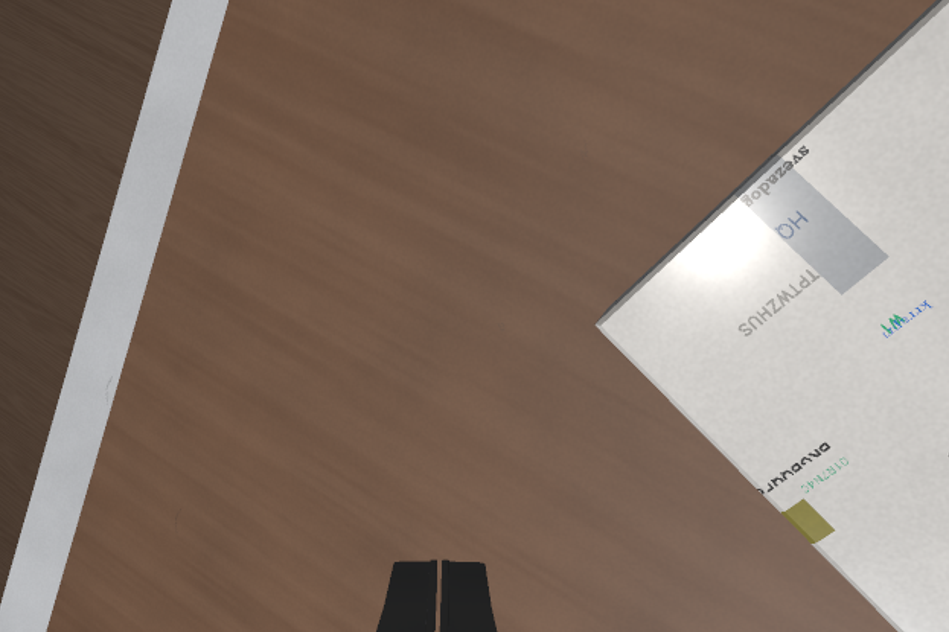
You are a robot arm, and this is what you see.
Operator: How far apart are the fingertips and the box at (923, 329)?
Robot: My estimate: 8.4 cm.
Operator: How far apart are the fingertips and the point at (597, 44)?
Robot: My estimate: 10.3 cm.
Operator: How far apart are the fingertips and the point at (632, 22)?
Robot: My estimate: 10.8 cm.
